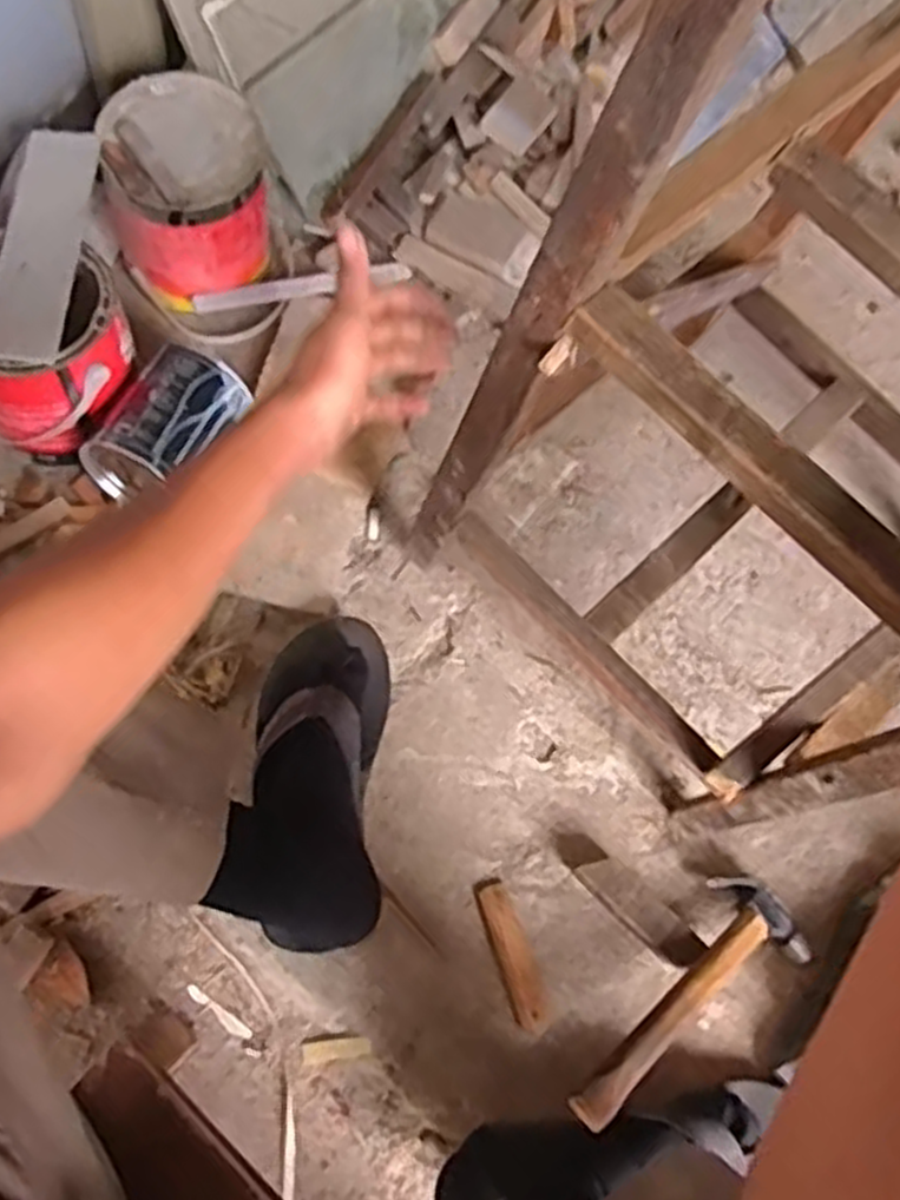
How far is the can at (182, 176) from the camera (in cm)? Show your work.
Edges: (182, 70), (182, 312)
Real size across the line of sight ≈ 23.5 cm
Size in the image = 312 − 70 = 242 px
Focal length ≈ 940 px
Depth = focal length × real size ÷ size in the image = 940 × 23.5 ÷ 242 = 91.3 cm
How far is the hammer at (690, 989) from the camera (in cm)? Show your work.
Edges: (568, 1107), (795, 923)
Real size across the line of sight ≈ 22.7 cm
Size in the image = √((795 − 568)² + (1107 − 923)²) = 292 px
Depth = focal length × real size ÷ size in the image = 940 × 22.7 ÷ 292 = 73.1 cm
